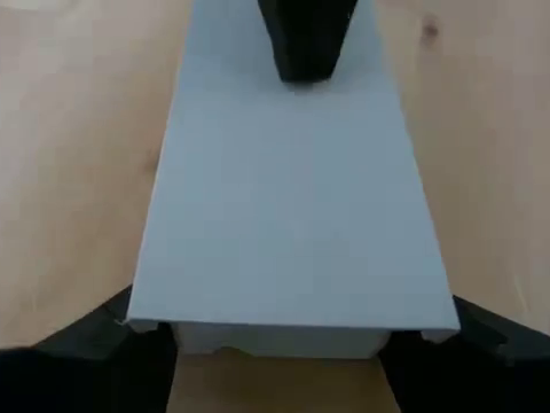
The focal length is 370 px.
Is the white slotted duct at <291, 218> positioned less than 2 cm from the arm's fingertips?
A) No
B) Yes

A)

